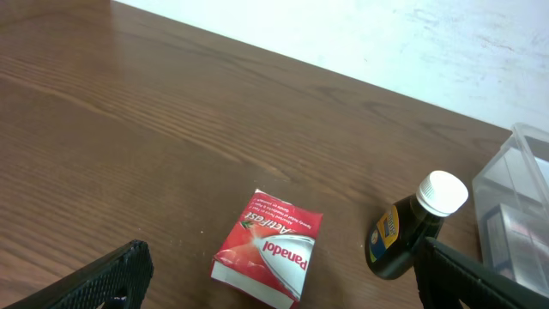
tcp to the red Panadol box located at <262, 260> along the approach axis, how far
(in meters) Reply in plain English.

Moving straight along its axis, the tool tip reaches the level of the red Panadol box located at <262, 260> after 0.087 m.

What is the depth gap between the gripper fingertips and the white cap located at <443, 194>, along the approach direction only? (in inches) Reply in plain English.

Depth-wise, along the approach, the white cap located at <443, 194> lies in front of the fingers by 3.9 in.

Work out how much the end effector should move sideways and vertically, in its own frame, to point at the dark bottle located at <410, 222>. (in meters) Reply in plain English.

The sideways and vertical offset from the gripper's axis to the dark bottle located at <410, 222> is 0.108 m right and 0.075 m down.

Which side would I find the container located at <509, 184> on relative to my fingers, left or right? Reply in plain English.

Compared with the jaws, the container located at <509, 184> is off to the right.

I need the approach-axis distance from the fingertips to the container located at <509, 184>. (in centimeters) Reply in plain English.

Depth-wise, along the approach, the container located at <509, 184> lies in front of the fingers by 19.6 cm.

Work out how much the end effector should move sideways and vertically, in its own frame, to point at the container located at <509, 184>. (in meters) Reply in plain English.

Aligning the claw with the container located at <509, 184> in gripper coordinates takes 0.264 m right and 0.095 m down.

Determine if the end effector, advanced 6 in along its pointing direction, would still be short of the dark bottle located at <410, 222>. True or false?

false

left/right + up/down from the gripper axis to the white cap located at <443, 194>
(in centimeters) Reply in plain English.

The in-plane displacement from the gripper axis to the white cap located at <443, 194> amounts to 12.2 cm right and 4.3 cm down.

